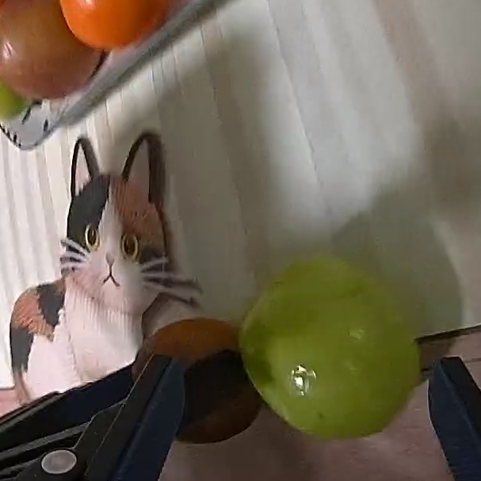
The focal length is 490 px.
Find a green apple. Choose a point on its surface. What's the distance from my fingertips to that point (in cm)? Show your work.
Where the fingertips would meet: pixel (306, 374), depth ~ 12.9 cm
Green apple: pixel (326, 339), depth ~ 14.5 cm
Forward = object depth - fingertip depth = 14.5 - 12.9 = 1.6 cm
Right of the fingertips ~ 0.6 cm
Down from the fingertips ~ -0.7 cm
Total distance = sqrt(forward**2 + right**2 + down**2) = sqrt(1.6**2 + 0.6**2 + (-0.7)**2) = 1.8 cm
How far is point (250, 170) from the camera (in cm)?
21.0
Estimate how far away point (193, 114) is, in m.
0.228
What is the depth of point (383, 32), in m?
0.173
